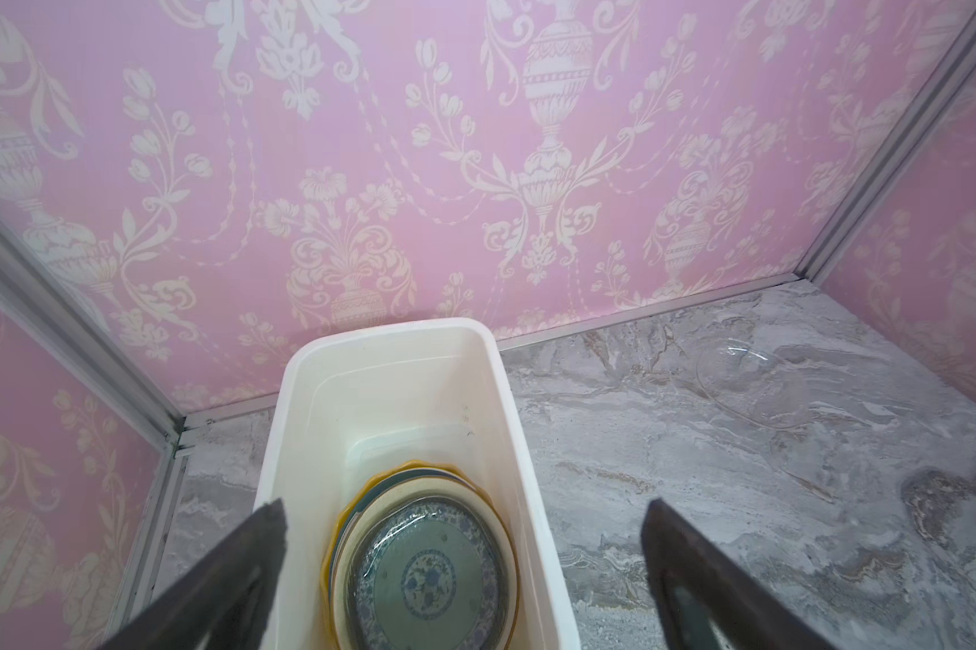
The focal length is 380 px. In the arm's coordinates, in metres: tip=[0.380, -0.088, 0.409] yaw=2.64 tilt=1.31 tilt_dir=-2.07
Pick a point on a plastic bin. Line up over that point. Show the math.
Plastic bin: at (394, 376)
Going straight down, the gripper lands: below the picture
Error right in the picture ≈ -0.090 m
Error up in the picture ≈ 0.266 m
Picture right, in the arm's axes = (cos(yaw), sin(yaw)) = (cos(2.64), sin(2.64)) = (-0.877, 0.481)
Picture up, in the arm's axes = (-sin(yaw), cos(yaw)) = (-0.481, -0.877)
Move = error right · picture right + error up · picture up = -0.090 · (-0.877, 0.481) + 0.266 · (-0.481, -0.877) = (-0.049, -0.277) m
New position = tip + move = (0.380, -0.088) + (-0.049, -0.277) = (0.331, -0.365) m
Distance to move = √((-0.049)² + (-0.277)²) = 0.281 m
Lined up before the move (within 0.02 m)? 0.281 ≥ 0.02, so no
